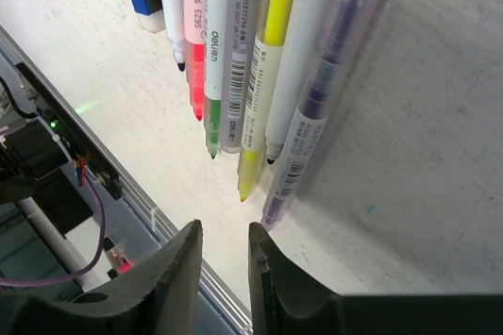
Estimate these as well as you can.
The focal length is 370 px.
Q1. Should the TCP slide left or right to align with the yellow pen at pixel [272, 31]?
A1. Right.

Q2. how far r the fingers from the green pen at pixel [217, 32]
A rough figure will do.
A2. 74 millimeters.

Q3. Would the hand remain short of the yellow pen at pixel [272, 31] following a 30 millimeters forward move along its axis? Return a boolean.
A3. False

